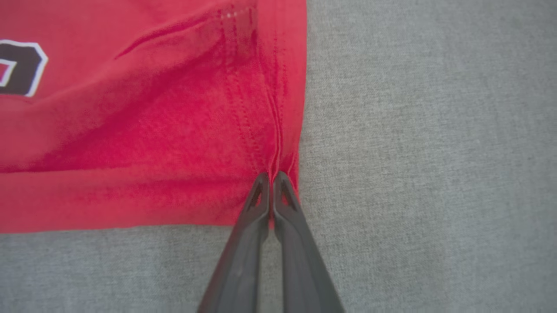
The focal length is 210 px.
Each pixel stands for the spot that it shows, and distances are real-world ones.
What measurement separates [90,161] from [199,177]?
60 millimetres

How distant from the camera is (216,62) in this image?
11.1 cm

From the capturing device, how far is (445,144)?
0.365 ft

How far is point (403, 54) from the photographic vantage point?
11.7cm

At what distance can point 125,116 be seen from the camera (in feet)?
0.354

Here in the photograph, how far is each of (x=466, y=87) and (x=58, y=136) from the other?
222 mm

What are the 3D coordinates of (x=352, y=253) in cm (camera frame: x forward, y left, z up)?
(10.4, -3.6, -4.0)

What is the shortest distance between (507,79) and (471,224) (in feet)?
0.298

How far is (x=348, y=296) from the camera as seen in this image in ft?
0.339

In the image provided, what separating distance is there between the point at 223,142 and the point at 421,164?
0.338 ft

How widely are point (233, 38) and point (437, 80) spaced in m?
0.114

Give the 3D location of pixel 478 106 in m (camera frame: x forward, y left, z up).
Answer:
(0.115, -0.112, 0.037)

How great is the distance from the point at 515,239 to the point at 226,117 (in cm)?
16.9

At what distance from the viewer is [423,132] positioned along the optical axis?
11.1 centimetres

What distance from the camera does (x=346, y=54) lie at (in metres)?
0.115

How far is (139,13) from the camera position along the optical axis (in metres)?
0.115

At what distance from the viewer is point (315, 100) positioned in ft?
0.363

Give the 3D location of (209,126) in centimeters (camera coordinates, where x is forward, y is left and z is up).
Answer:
(10.9, 3.6, 2.4)
